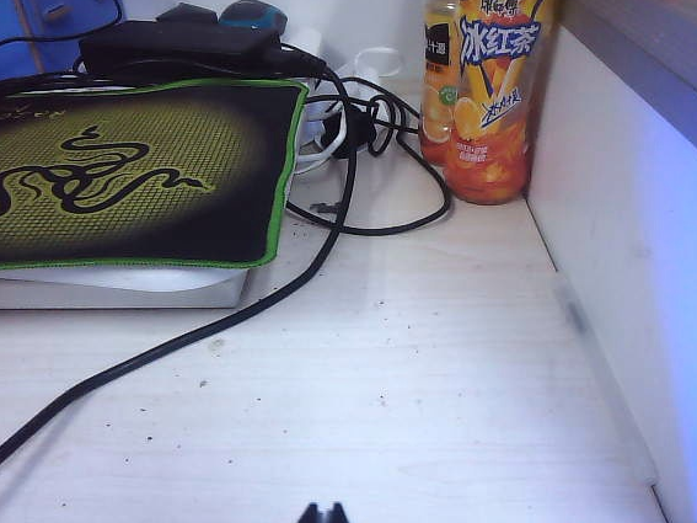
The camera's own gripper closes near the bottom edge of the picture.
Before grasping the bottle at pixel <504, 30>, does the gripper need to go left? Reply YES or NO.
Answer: NO
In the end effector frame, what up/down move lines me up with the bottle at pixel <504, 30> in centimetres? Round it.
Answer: up by 3
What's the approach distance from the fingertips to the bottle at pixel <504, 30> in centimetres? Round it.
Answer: 33
